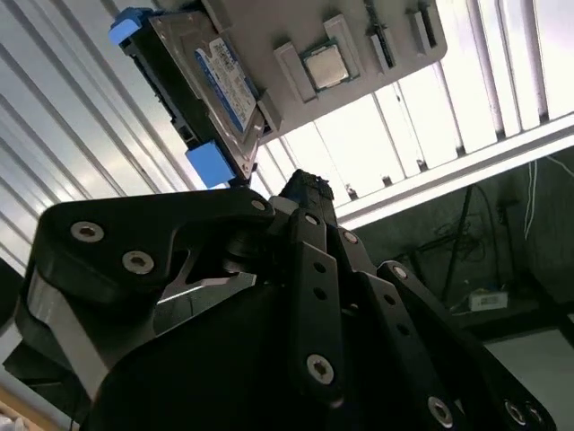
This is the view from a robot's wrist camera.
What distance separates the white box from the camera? approx. 153.5cm
